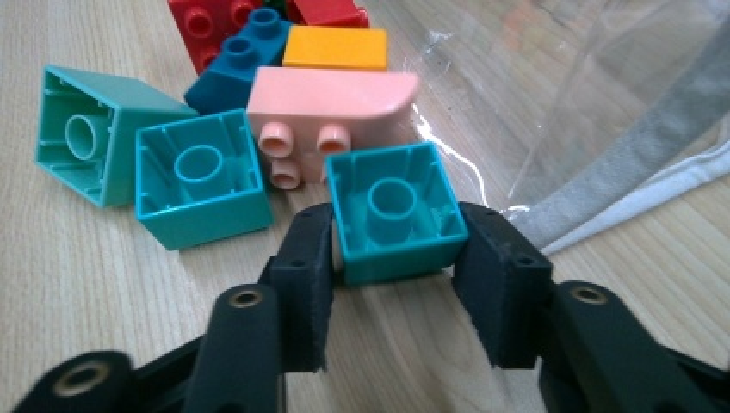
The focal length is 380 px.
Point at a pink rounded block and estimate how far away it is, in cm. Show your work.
Pixel: (322, 112)
Edge pixels: (249, 123), (411, 128)
Span in the image = sqrt((411 - 249)**2 + (128 - 123)**2) = 162 px
True span ~ 4.5 cm
Distance from the camera = focal length * true span / span in the image = 380 * 4.5 / 162 = 10.6 cm
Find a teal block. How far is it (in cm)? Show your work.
Pixel: (202, 191)
Edge pixels: (182, 122), (210, 239)
Span in the image = sqrt((210 - 182)**2 + (239 - 122)**2) = 120 px
True span ~ 3.5 cm
Distance from the camera = focal length * true span / span in the image = 380 * 3.5 / 120 = 11.1 cm
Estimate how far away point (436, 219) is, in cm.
9.4
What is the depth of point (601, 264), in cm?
11.5
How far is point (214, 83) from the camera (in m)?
0.118
